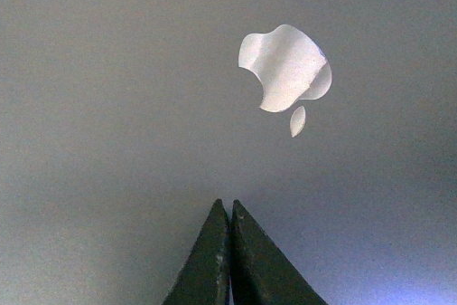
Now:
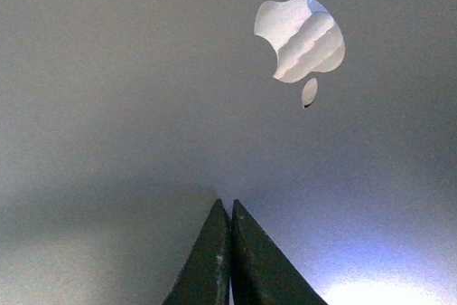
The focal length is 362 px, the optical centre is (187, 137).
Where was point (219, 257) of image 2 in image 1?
on the gripper
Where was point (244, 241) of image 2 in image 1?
on the gripper
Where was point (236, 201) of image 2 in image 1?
on the gripper
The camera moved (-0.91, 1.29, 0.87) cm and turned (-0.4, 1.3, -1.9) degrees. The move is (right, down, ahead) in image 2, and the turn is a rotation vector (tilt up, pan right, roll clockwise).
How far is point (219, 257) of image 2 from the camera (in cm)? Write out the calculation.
Same point in image 1: it moves with the camera, so can't triangulate
Depth by eye ≈ 7.4 cm
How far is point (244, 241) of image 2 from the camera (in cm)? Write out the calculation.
Same point in image 1: it moves with the camera, so can't triangulate
Depth by eye ≈ 8.0 cm
